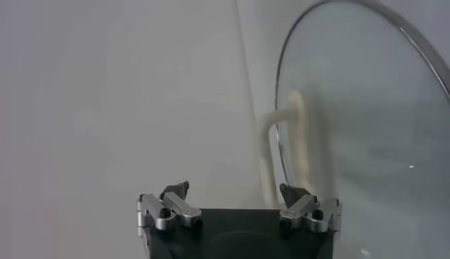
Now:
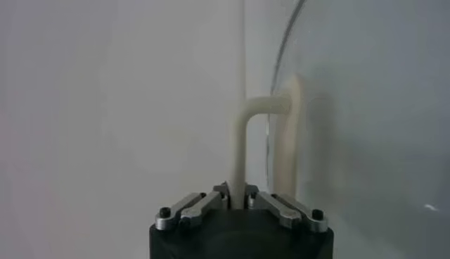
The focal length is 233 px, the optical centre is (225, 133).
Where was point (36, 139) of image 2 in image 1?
[76, 185]
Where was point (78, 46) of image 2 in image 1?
[106, 101]
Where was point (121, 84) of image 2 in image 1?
[145, 128]
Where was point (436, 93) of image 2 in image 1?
[375, 116]
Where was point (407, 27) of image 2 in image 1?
[351, 73]
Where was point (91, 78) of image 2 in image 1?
[118, 126]
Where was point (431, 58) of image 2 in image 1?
[367, 93]
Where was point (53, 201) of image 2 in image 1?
[94, 241]
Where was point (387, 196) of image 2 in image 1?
[366, 188]
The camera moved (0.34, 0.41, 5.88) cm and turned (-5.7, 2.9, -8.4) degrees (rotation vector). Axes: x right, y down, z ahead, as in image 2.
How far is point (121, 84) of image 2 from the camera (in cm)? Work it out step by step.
In image 1: (145, 128)
Lens distortion: small
Corrected for the turn = (145, 128) rotated by (5.7, -2.9, 8.4) degrees = (134, 92)
Shift in x = 134 − 121 = 13 px
Pixels from centre = 134 − 225 = -91 px
Depth = (focal length × move right − pixels from centre × move ahead) / shift = (233 × 0.34 − (-91) × 5.88) / 13 = (79.22 − (-535.08)) / 13 = 614.3 / 13 = 47.3 cm
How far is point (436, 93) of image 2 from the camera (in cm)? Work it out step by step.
In image 1: (375, 116)
Lens distortion: small
Corrected for the turn = (375, 116) rotated by (5.7, -2.9, 8.4) degrees = (362, 114)
Shift in x = 362 − 436 = -74 px
Pixels from centre = 362 − 225 = 137 px
Depth = (focal length × move right − pixels from centre × move ahead) / shift = (233 × 0.34 − 137 × 5.88) / (-74) = (79.22 − 805.56) / (-74) = -726.34 / (-74) = 9.8 cm
